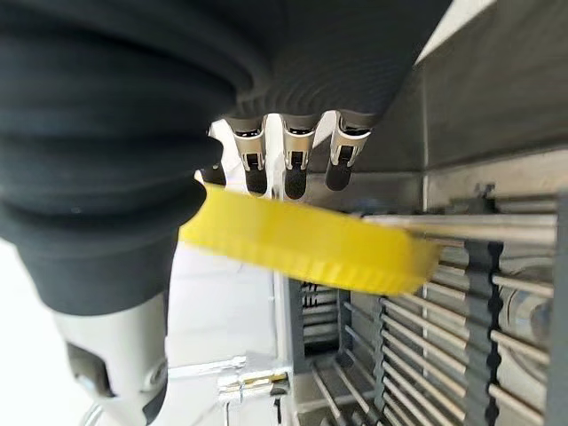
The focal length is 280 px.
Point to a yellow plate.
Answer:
[311,243]

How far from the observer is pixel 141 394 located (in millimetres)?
70

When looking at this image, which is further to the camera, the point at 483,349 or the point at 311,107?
the point at 483,349

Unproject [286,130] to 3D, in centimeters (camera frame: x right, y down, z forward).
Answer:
(0.8, -5.0, 14.3)

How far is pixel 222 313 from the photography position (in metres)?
0.565

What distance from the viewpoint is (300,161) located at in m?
0.158

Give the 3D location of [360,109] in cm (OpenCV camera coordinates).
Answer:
(2.9, -3.9, 9.1)

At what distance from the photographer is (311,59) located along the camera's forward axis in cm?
6.6

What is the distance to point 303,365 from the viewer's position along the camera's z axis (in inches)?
16.23

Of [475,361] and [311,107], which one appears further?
[475,361]

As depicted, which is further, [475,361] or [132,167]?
[475,361]

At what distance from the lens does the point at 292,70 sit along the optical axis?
6.9cm

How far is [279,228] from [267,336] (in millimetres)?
474

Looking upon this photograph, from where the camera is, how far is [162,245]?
6.3 centimetres

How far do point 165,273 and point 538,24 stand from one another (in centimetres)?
13.8

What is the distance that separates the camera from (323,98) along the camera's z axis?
85 mm

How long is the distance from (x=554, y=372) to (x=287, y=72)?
124 millimetres

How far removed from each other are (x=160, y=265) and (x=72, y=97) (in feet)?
0.120
